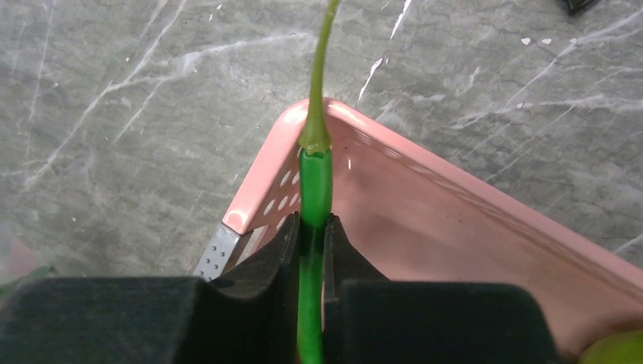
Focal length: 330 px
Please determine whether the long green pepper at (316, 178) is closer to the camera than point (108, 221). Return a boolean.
true

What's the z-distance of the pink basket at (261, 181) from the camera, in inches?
Depth: 5.0 in.

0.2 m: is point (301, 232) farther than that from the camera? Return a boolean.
false

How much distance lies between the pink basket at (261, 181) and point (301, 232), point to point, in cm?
About 2.5 cm.

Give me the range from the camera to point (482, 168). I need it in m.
Approximately 0.193 m.

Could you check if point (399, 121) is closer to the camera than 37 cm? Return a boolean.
true

